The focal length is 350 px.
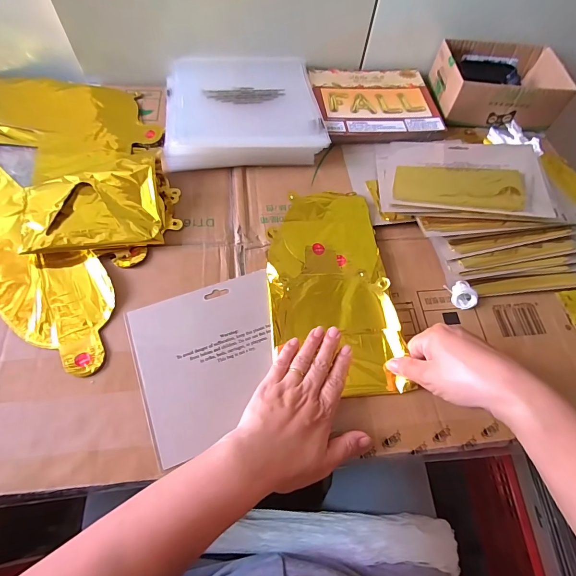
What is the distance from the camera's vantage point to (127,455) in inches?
12.75

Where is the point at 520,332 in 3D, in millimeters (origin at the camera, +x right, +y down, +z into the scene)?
(273, 53, 417)

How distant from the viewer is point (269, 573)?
0.381 metres

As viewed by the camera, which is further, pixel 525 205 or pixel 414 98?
pixel 414 98

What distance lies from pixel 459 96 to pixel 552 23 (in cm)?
29.6

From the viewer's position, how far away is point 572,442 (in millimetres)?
256

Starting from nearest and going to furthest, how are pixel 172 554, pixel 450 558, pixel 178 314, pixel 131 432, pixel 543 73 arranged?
pixel 172 554
pixel 131 432
pixel 178 314
pixel 450 558
pixel 543 73

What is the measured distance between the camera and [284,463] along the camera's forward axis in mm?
287

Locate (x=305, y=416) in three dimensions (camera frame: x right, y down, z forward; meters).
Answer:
(0.015, 0.115, 0.318)

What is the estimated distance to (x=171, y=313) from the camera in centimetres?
39.1

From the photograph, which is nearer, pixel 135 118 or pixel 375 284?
pixel 375 284

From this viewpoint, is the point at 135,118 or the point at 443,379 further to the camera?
the point at 135,118

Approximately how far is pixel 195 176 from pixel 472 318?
1.337 ft

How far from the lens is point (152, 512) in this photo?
244mm

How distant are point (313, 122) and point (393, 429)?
43.0cm

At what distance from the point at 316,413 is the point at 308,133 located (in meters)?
0.390

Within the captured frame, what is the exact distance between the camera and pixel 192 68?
58.2 cm

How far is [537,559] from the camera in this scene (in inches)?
21.00

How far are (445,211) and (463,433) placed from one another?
25.5cm

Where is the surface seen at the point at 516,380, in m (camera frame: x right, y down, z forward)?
(0.180, 0.073, 0.279)

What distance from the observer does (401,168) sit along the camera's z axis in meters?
0.494

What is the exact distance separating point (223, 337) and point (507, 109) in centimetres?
56.6

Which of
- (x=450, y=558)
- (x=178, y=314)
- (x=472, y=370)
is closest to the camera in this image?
(x=472, y=370)
